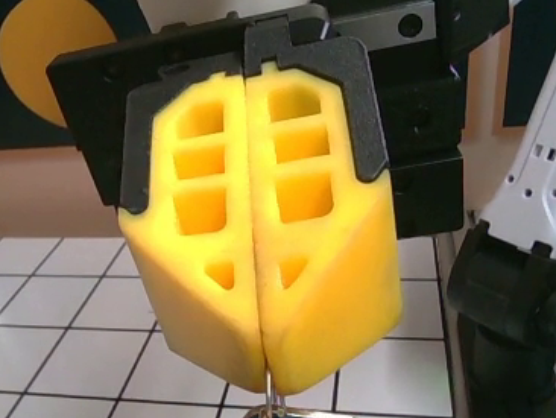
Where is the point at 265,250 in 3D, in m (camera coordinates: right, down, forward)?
(-0.002, 0.007, 0.101)

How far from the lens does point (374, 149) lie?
111mm

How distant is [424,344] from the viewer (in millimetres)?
573

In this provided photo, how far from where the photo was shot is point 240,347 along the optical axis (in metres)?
0.095

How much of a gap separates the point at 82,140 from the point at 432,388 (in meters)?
0.445

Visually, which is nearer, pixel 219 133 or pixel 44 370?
pixel 219 133

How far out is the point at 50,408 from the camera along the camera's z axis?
0.540 meters

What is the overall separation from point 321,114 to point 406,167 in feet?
0.174

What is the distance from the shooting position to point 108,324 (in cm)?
64.8

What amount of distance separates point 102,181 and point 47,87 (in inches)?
27.92

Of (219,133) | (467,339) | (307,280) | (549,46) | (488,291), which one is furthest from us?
(549,46)

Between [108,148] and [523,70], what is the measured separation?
646 mm

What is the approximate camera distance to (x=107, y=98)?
0.153 meters

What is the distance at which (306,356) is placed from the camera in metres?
0.098

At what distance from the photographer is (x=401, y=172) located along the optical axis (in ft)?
0.540

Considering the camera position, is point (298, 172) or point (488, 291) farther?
point (488, 291)

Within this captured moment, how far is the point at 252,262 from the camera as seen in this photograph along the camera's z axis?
0.100 meters

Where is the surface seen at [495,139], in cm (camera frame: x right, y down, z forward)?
(26.2, -8.3, 74.5)

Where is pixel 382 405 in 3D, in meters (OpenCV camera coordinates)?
(0.090, 0.169, 0.511)

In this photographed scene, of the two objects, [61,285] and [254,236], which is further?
[61,285]

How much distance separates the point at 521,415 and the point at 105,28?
25.04 inches

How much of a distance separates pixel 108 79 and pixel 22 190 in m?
0.813

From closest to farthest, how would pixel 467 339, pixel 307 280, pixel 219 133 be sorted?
1. pixel 307 280
2. pixel 219 133
3. pixel 467 339
